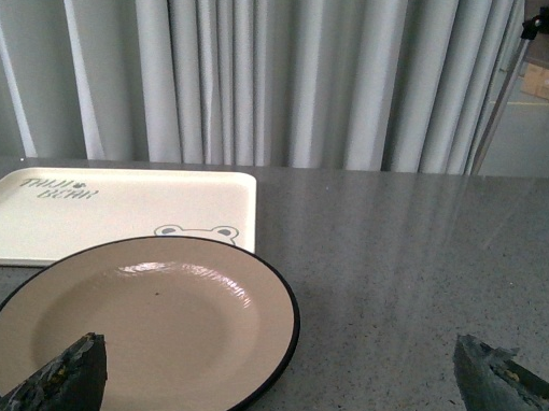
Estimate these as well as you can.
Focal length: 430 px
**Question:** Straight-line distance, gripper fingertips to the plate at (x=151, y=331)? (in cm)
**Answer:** 24.6cm

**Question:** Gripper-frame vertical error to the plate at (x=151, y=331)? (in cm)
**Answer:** down: 15.1cm

